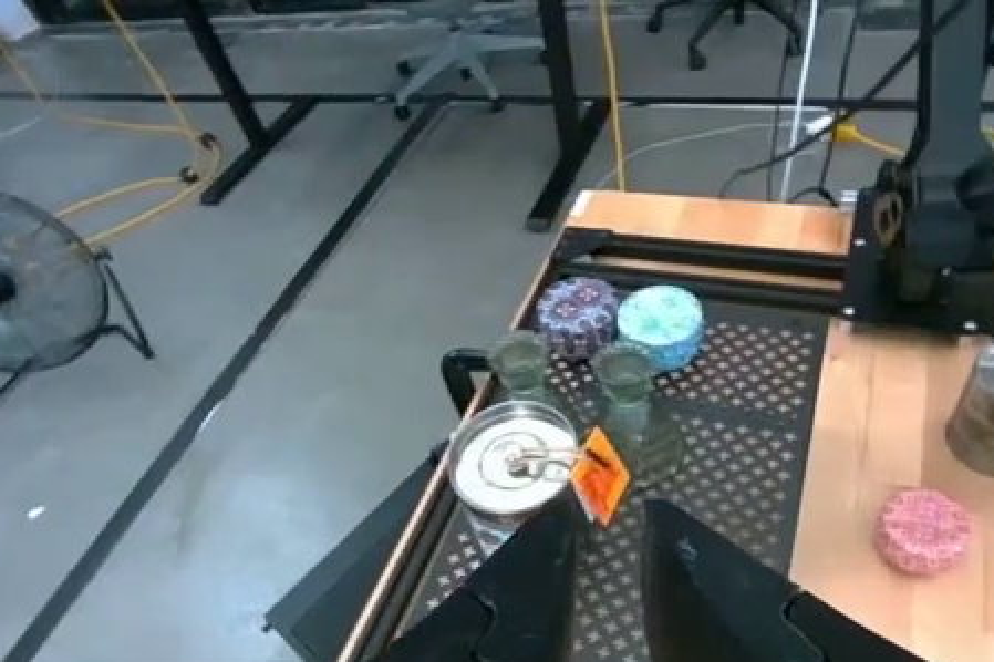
Compute the depth of the purple-speckled holder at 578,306 in camera coordinates.
a) 125 cm b) 83 cm c) 55 cm d) 190 cm
-> c)
How far the fingers are from the orange tag at 598,474?
a) 7 cm b) 30 cm c) 64 cm d) 14 cm
-> b)
